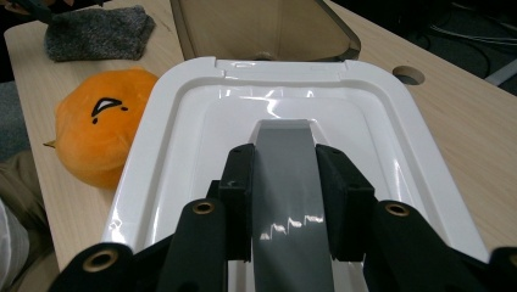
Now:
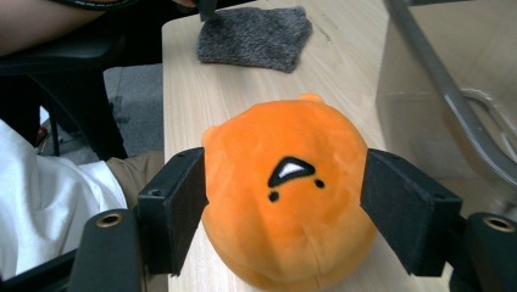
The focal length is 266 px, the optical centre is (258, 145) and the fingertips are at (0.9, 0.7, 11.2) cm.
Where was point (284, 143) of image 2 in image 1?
[101, 91]
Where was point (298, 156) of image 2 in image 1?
[109, 96]
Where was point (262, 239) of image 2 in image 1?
[91, 145]
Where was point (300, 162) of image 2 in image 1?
[111, 99]
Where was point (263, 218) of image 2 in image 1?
[90, 134]
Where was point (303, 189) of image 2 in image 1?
[112, 112]
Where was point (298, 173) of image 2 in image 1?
[109, 105]
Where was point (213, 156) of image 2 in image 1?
[61, 116]
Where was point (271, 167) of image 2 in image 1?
[93, 106]
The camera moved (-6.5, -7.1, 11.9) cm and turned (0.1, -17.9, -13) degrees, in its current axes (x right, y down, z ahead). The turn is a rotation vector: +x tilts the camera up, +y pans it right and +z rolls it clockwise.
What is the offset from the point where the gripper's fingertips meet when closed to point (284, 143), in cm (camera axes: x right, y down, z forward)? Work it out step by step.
Same point in image 1: (101, 91)
Lens distortion: small
With the camera's turn undone = (101, 91) rotated by (-0.1, 17.9, 13) degrees = (211, 76)
Parallax in x = 211 - 284 = -73 px
Pixels from centre = 211 - 258 = -47 px
Depth = (focal length · move right - pixels from centre · move ahead) / parallax = (266 · (-6.5) - (-47) · 11.9) / (-73) = (-1729 - (-559.3)) / (-73) = -1169.7 / (-73) = 16.0 cm
Right of the camera = (x - centre x) · depth / focal length = (284 - 258) · 16.0 / 266 = 1.6 cm
Down from the camera = (y - centre y) · depth / focal length = (143 - 145) · 16.0 / 266 = -0.1 cm
Offset = (right, down, depth) - fingertips = (1.6, -0.1, 16.0) - (0.9, 0.7, 11.2) = (0.7, -0.8, 4.8) cm
Between the fingers? no
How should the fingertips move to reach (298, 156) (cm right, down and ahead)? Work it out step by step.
Same point in image 1: (109, 96)
Lens distortion: small
With the camera's turn undone = (109, 96) rotated by (-0.1, 17.9, 13) degrees = (217, 81)
Parallax in x = 217 - 298 = -81 px
Pixels from centre = 217 - 258 = -41 px
Depth = (focal length · move right - pixels from centre · move ahead) / parallax = (266 · (-6.5) - (-41) · 11.9) / (-81) = (-1729 - (-487.9)) / (-81) = -1241.1 / (-81) = 15.3 cm
Right of the camera = (x - centre x) · depth / focal length = (298 - 258) · 15.3 / 266 = 2.3 cm
Down from the camera = (y - centre y) · depth / focal length = (156 - 145) · 15.3 / 266 = 0.6 cm
Offset = (right, down, depth) - fingertips = (2.3, 0.6, 15.3) - (0.9, 0.7, 11.2) = (1.4, -0.1, 4.1) cm
Between the fingers? no
